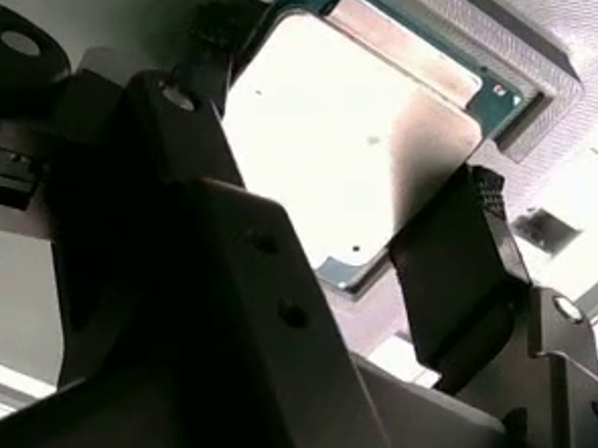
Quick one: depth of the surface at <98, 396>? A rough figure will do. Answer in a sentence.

I'd estimate 8 cm.

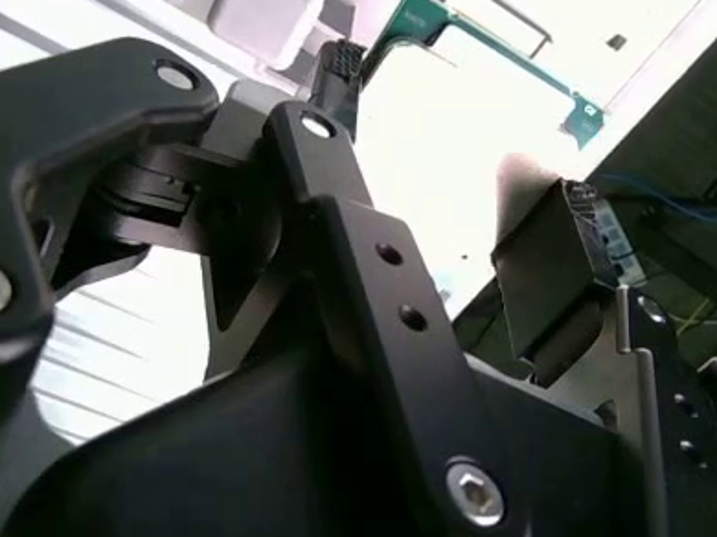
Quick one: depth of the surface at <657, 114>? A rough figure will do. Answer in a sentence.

I'd estimate 125 cm.

